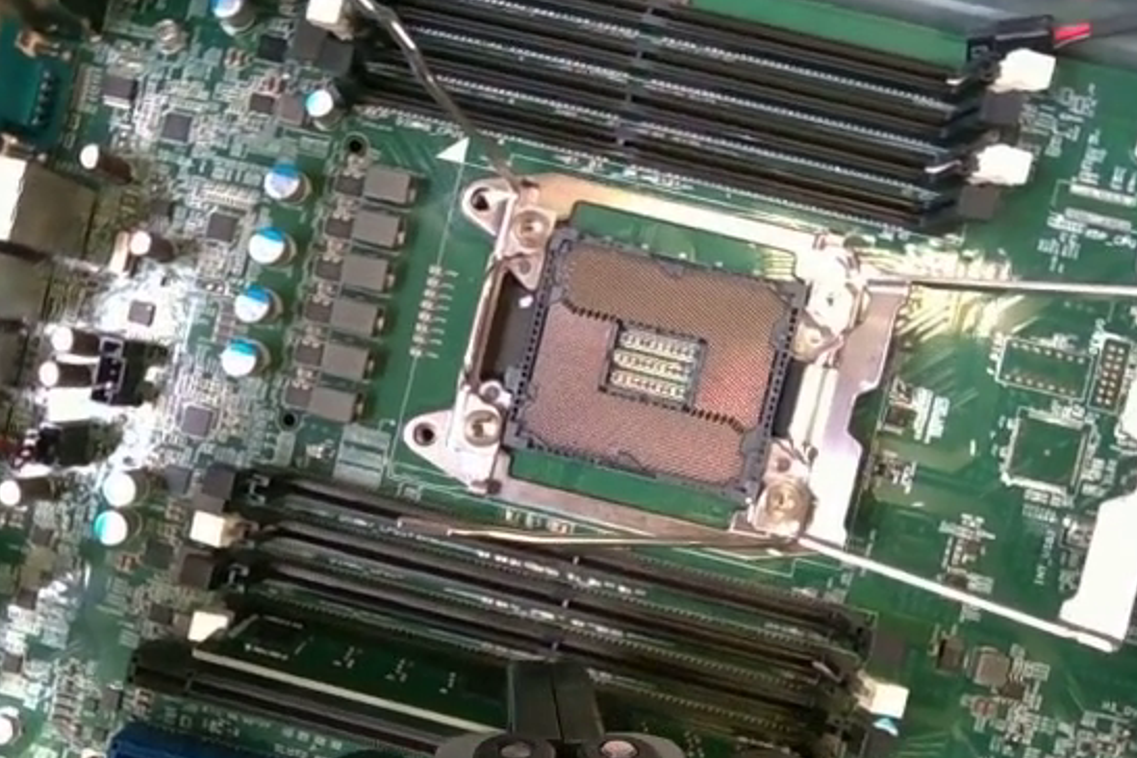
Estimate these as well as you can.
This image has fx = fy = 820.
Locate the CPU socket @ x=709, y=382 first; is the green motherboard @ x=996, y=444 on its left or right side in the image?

right

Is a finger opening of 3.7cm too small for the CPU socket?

yes

